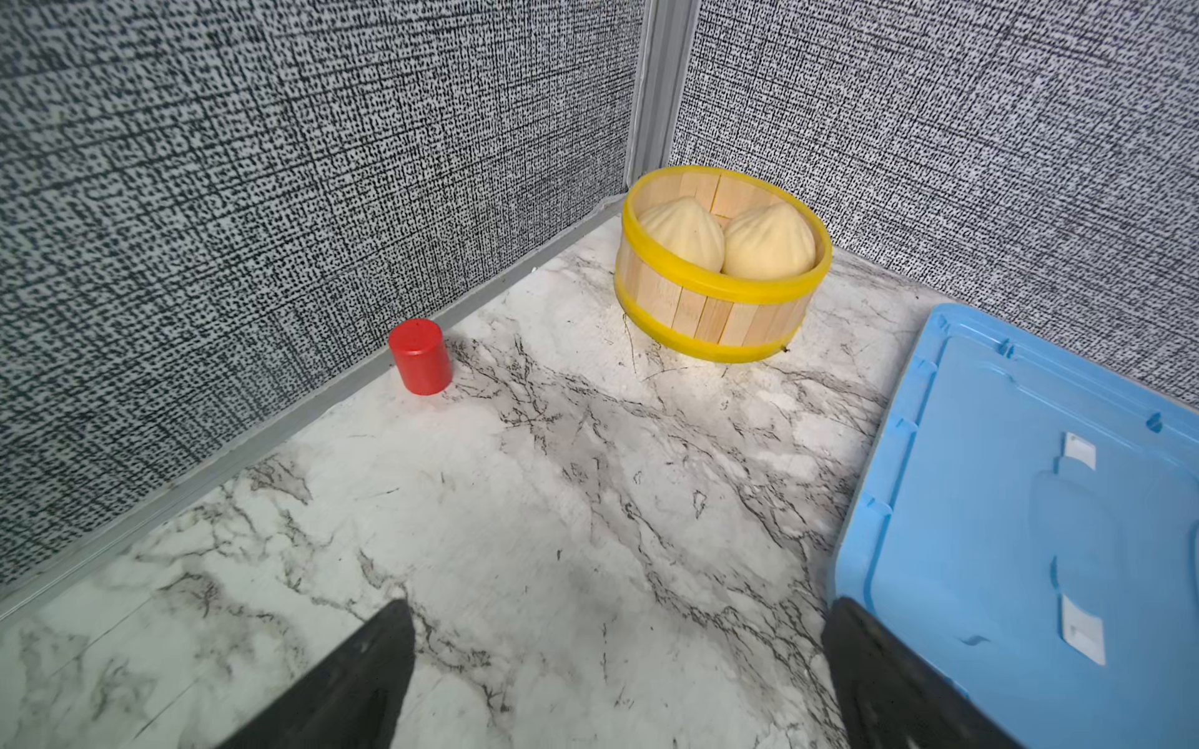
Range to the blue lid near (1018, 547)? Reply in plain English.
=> The depth is 246mm.
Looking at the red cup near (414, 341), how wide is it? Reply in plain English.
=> Probably around 29mm.
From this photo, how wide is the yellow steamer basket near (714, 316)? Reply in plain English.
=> roughly 137mm
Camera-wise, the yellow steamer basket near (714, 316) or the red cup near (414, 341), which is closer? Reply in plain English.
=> That's the red cup.
